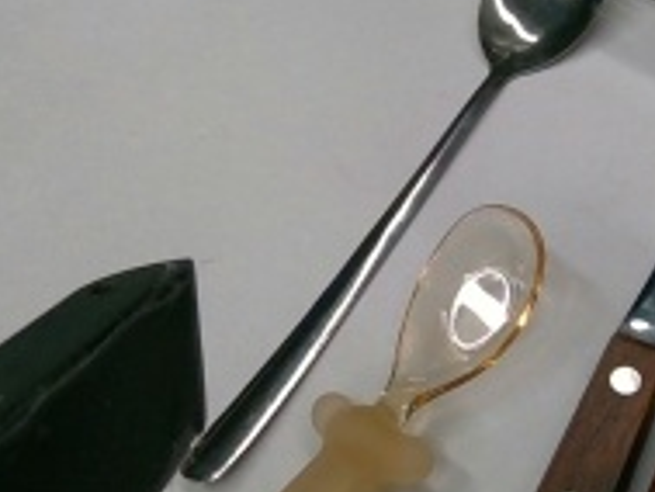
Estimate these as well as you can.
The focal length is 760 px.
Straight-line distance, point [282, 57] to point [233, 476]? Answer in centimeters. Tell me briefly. Roughly 13.6 cm.
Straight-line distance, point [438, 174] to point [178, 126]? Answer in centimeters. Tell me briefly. Roughly 8.3 cm.
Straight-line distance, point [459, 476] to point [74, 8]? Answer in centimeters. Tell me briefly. Roughly 22.9 cm.
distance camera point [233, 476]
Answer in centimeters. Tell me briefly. It's 15.5 cm away.
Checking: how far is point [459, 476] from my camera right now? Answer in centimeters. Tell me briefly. I'd estimate 14.1 cm.
